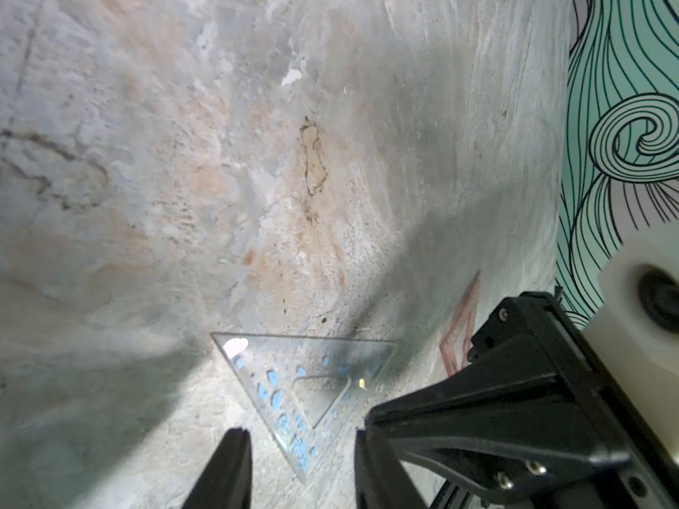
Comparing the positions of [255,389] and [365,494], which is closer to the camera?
[365,494]

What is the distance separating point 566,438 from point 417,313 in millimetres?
99

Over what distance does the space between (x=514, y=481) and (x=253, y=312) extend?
0.134 m

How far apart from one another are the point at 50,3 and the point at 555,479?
0.221 metres

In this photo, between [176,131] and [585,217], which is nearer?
[176,131]

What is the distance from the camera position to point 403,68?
0.605 ft

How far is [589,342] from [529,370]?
0.118 ft

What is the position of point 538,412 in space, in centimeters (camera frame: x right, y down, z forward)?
(7.7, 5.9, 14.1)

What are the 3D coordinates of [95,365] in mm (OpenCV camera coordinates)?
(-66, 28, 82)

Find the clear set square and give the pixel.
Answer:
[272, 360]

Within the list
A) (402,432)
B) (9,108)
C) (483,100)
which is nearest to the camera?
(9,108)

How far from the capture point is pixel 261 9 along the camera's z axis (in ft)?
0.370

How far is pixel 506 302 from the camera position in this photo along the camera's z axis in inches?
7.19

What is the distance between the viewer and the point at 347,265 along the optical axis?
0.162 meters

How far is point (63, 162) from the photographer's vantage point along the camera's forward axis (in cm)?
7.4

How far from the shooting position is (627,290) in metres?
0.115

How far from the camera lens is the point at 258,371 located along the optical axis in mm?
125

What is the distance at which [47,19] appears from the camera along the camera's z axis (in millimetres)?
69
